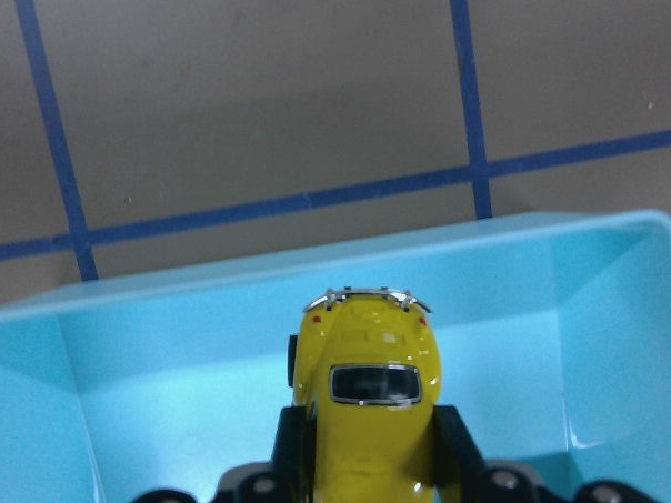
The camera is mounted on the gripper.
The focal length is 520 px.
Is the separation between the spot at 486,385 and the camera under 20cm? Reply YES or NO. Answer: NO
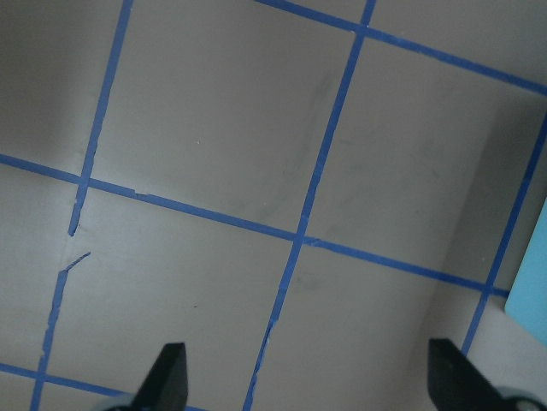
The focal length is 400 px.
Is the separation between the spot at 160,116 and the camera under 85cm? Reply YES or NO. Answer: YES
